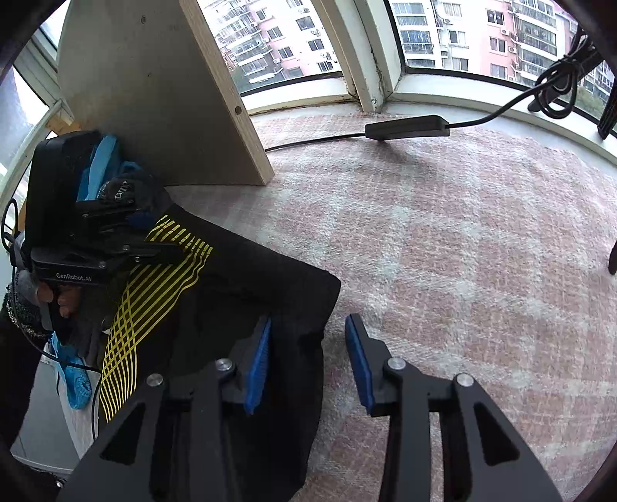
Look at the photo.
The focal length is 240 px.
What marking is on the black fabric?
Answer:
Yellow lines
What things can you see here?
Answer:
Black fabric with yellow lines, checked cloth, wooden panel, black cable, gripper jaws, another handheld device, windows, buildings outside
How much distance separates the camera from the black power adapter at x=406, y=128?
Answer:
About 14.0 centimetres
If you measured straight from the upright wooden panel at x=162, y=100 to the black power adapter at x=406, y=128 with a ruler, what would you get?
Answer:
About 21.9 centimetres
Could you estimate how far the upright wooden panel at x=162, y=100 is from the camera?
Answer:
About 15.8 centimetres
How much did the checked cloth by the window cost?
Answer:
The photo doesn't show a price, so I can't tell what the cloth cost.
